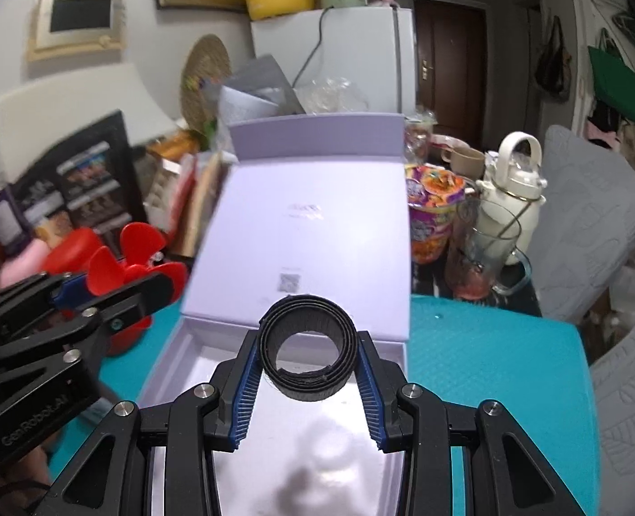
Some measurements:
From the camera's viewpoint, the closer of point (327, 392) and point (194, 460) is point (194, 460).
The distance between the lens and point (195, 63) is 40.1 centimetres.
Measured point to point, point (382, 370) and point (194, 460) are 6.5 centimetres apart.
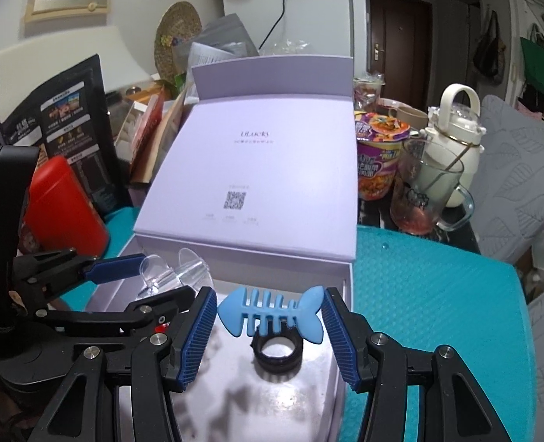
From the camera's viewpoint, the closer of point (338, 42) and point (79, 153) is point (79, 153).
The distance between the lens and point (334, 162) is 22.3 centimetres.
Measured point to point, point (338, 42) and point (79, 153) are 79.5 centimetres apart.
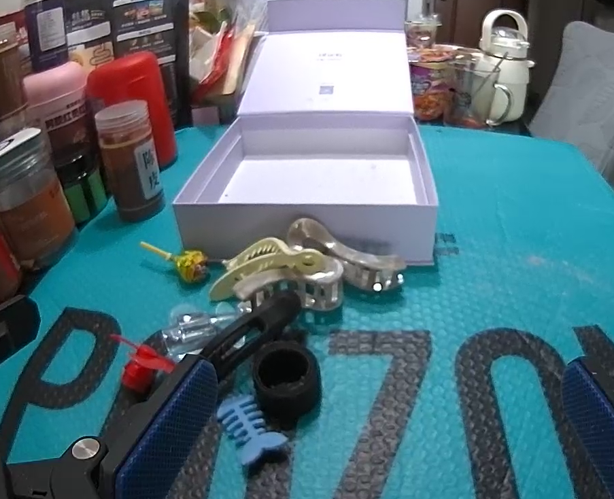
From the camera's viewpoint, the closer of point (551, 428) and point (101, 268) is point (551, 428).
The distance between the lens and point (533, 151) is 49.8 centimetres.
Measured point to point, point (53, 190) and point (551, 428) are 46.6 centimetres apart.
